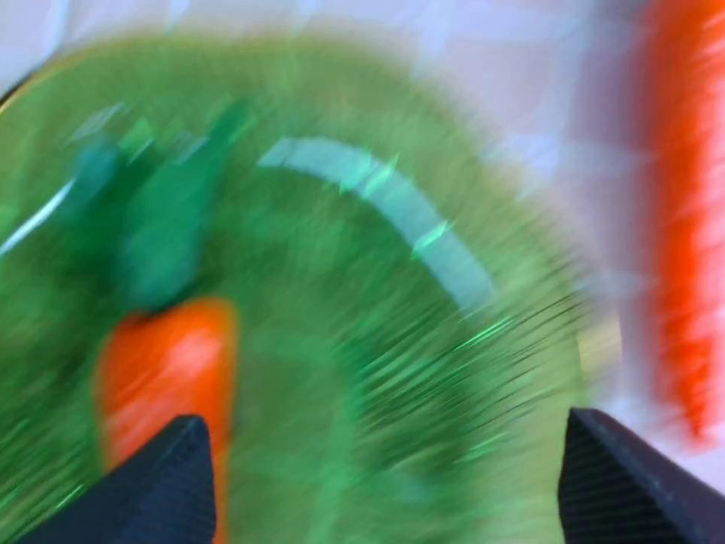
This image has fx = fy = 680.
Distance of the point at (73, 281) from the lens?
About 25.6 centimetres from the camera.
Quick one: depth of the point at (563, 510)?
Depth: 11.7 centimetres.
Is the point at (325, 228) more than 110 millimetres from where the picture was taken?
Yep
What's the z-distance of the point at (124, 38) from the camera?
About 25.6 centimetres from the camera.
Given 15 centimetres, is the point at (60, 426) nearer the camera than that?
Nope
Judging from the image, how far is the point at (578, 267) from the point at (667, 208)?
3.5 centimetres or so.
